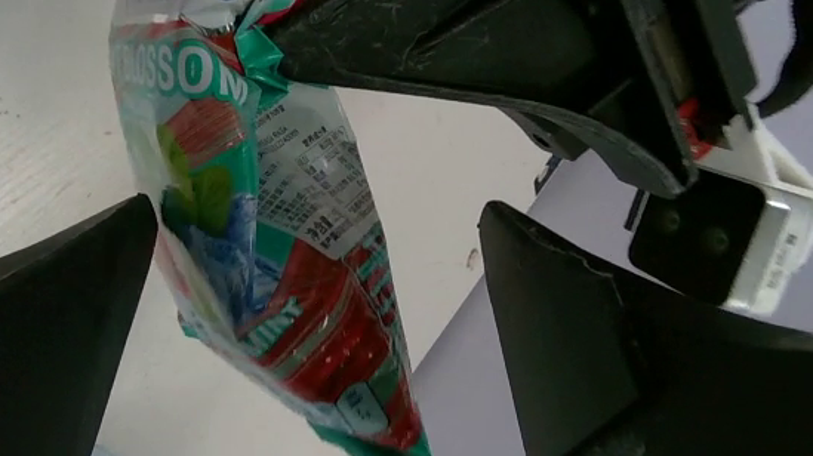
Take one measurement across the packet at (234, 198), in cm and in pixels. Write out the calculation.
Actual size: about 5.0 cm
Edge pixels: (158, 211), (364, 177)
Size in pixels = sqrt((364 - 158)^2 + (211 - 177)^2) = 209 px
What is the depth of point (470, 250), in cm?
71.7
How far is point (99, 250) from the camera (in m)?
0.114
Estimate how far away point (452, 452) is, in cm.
63.2
